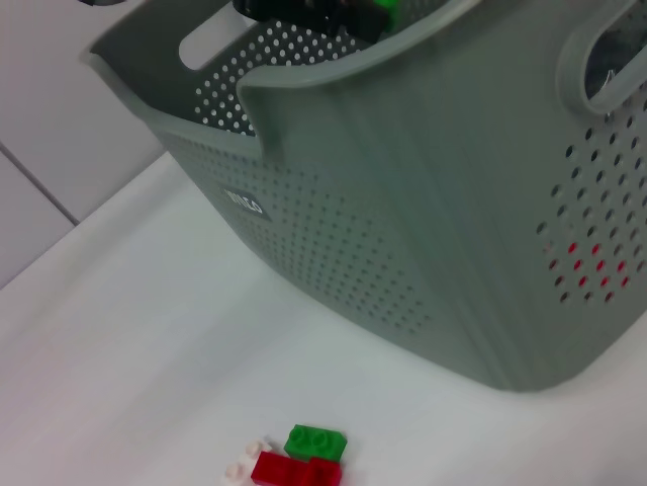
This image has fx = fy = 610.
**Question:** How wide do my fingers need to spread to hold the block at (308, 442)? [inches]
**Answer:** ~0.6 inches.

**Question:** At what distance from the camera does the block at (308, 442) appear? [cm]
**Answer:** ~33.3 centimetres.

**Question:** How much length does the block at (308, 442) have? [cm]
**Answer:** ~3.2 centimetres.

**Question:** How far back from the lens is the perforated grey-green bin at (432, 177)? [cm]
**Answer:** ~20.4 centimetres.

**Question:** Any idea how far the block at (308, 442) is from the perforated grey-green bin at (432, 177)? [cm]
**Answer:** ~18.8 centimetres.

